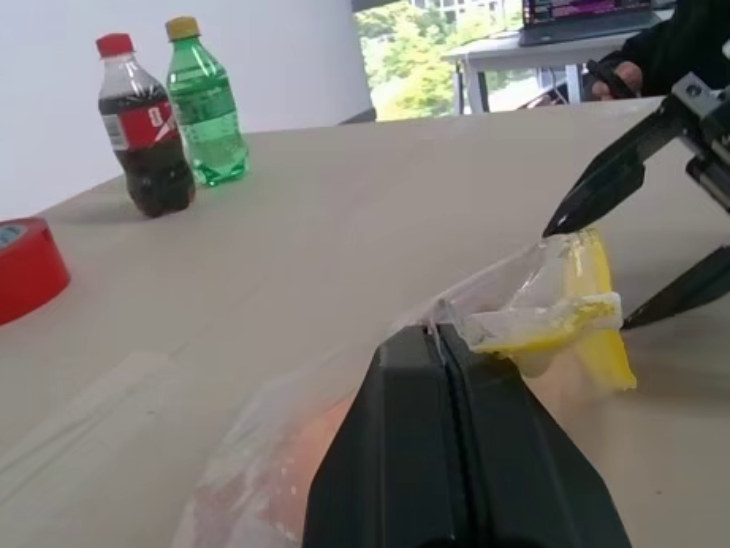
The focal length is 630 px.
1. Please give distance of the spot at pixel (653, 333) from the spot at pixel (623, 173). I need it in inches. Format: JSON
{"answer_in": 3}
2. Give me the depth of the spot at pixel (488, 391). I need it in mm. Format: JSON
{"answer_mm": 72}
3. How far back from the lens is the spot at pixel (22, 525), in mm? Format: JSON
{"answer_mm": 232}
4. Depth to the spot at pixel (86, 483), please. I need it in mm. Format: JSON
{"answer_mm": 247}
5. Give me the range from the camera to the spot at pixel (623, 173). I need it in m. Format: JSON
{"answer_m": 0.26}
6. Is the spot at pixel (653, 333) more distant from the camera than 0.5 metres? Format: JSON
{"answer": false}
